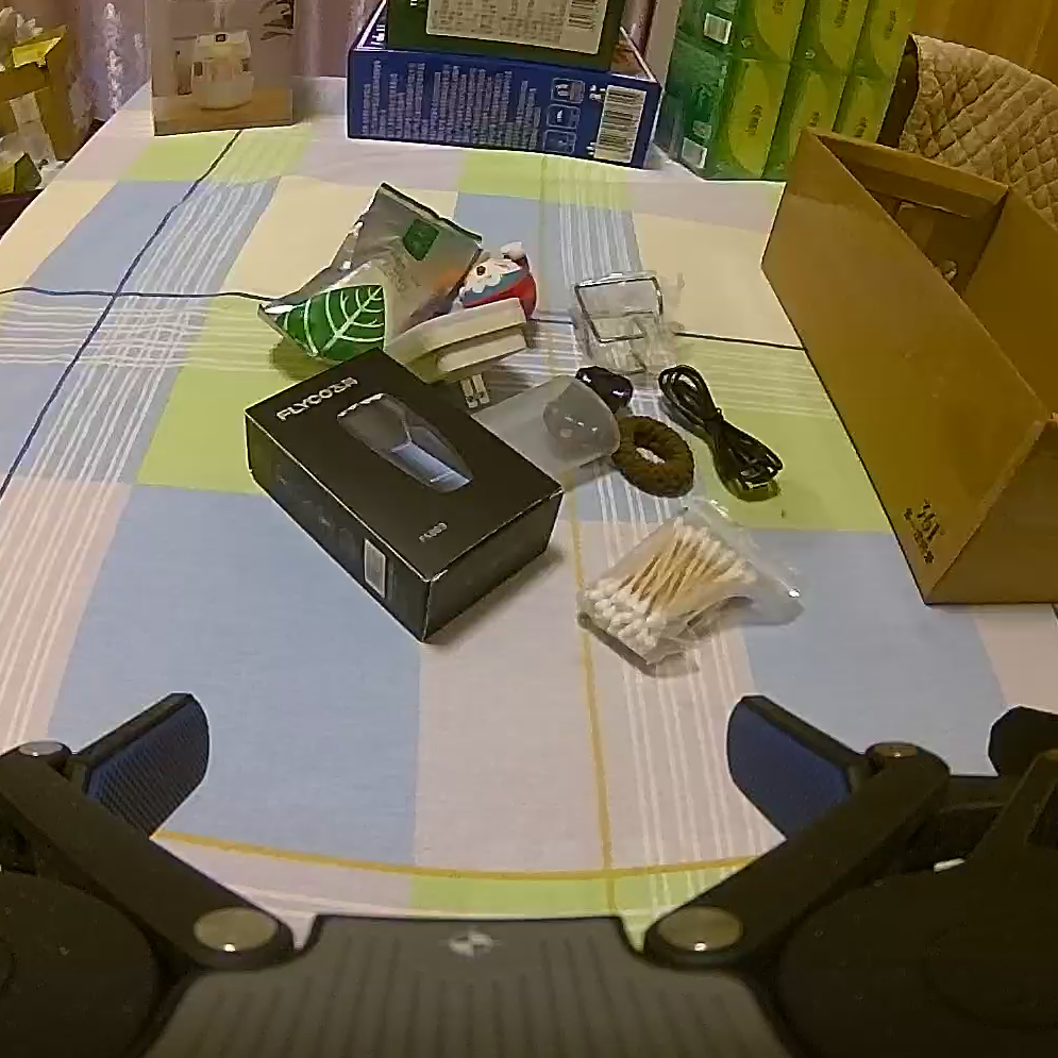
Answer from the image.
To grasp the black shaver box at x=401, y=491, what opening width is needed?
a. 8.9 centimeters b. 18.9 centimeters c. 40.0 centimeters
a. 8.9 centimeters
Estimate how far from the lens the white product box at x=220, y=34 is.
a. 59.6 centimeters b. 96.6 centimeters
a. 59.6 centimeters
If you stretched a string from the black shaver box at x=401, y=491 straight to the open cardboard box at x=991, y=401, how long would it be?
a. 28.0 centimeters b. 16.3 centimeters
a. 28.0 centimeters
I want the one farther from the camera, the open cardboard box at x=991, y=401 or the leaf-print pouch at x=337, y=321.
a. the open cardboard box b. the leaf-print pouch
b. the leaf-print pouch
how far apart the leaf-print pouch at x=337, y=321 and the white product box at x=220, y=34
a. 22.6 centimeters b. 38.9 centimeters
b. 38.9 centimeters
